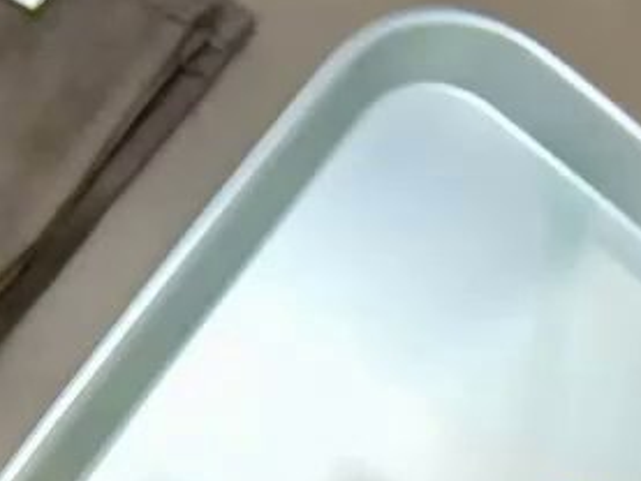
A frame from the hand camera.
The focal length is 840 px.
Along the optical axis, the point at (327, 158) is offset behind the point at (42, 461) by 2.2 inches.
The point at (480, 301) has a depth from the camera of 10.5 inches.
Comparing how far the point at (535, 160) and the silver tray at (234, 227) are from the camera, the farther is the point at (535, 160).
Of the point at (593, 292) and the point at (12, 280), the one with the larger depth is the point at (593, 292).
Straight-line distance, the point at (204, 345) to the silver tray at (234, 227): 1.4 inches.
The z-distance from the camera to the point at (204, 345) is 9.7 inches.
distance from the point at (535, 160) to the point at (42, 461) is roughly 7.2 inches
